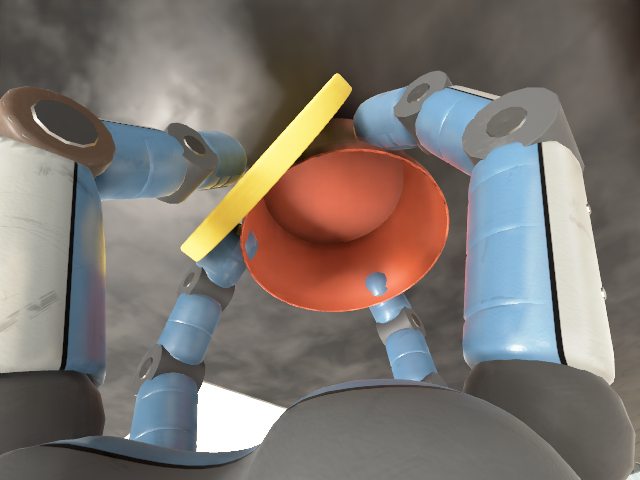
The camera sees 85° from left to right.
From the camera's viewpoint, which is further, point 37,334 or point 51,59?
point 51,59

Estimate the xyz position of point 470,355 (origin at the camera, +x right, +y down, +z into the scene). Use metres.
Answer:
(0.027, 0.021, 0.062)

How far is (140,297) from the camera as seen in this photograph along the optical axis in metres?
0.286

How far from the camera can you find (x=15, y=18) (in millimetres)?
162

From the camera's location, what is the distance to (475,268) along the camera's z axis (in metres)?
0.068

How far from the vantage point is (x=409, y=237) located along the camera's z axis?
197mm

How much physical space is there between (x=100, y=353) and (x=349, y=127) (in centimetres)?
13.5

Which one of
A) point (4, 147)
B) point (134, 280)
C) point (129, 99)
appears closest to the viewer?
point (4, 147)

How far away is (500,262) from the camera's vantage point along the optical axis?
0.063m

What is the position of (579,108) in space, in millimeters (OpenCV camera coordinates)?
(155, -79, 207)

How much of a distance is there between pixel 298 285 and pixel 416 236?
7.2 centimetres

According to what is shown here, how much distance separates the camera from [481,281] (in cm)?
6.4

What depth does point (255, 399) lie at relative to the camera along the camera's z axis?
40.4 centimetres

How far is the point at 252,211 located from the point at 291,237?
5.0 centimetres

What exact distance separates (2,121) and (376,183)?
16.5 centimetres

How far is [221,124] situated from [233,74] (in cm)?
2.9

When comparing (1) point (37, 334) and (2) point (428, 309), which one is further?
(2) point (428, 309)

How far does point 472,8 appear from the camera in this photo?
0.171 metres

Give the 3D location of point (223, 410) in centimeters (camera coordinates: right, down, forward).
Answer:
(-11.6, 20.4, 41.5)

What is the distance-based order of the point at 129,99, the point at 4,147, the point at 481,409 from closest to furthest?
the point at 481,409, the point at 4,147, the point at 129,99

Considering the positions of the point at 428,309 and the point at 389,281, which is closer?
the point at 389,281

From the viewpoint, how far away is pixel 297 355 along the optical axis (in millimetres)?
356

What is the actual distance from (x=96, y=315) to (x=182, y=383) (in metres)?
0.091
